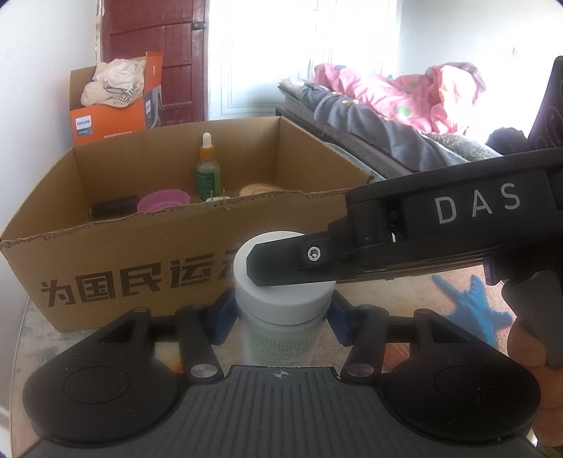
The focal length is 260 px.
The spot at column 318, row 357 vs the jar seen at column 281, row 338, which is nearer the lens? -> the jar seen at column 281, row 338
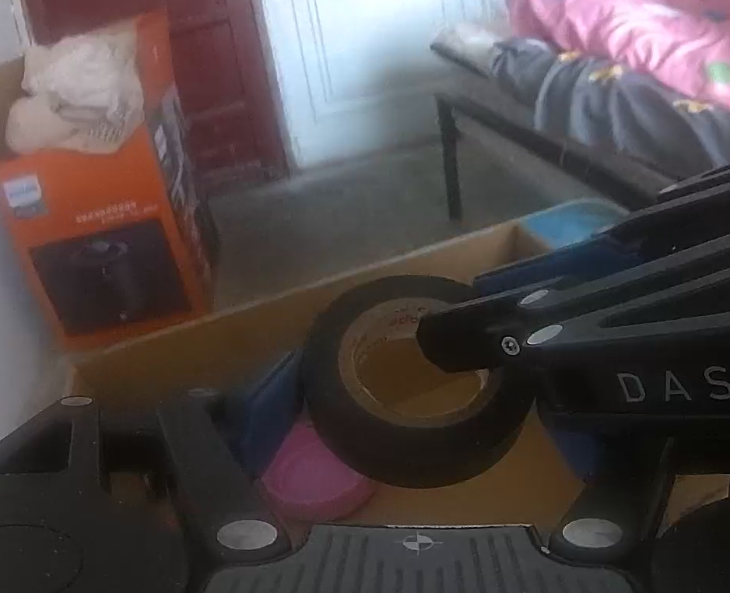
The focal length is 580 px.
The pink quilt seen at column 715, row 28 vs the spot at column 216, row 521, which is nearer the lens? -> the spot at column 216, row 521
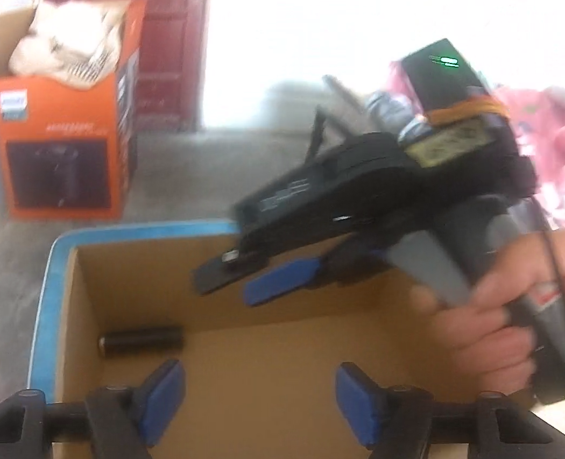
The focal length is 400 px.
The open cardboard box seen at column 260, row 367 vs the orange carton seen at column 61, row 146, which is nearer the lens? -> the open cardboard box
